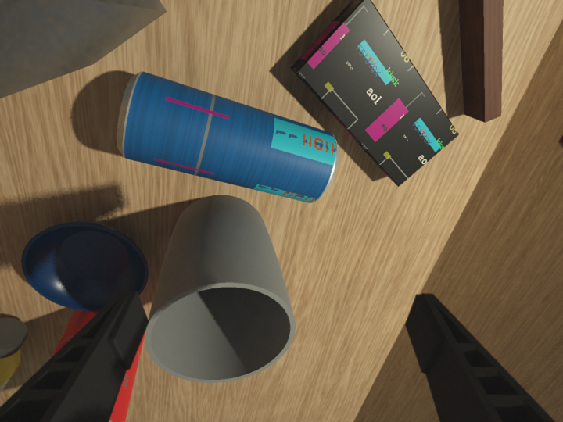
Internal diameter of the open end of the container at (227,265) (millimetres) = 81
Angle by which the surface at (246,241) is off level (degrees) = 88
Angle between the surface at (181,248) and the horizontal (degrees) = 88
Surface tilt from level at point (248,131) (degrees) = 38
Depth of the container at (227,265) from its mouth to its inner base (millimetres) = 107
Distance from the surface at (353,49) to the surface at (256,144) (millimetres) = 87
